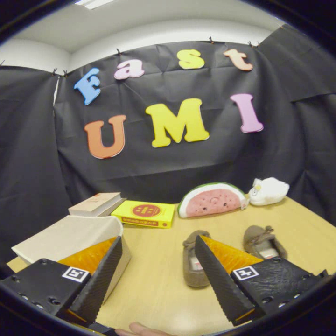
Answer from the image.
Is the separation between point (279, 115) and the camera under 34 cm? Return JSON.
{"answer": false}

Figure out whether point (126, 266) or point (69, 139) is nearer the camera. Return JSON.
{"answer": "point (126, 266)"}

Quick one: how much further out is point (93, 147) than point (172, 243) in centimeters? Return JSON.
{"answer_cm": 53.6}

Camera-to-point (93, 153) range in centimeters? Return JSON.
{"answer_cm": 98.7}

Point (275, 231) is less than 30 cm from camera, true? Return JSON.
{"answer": false}

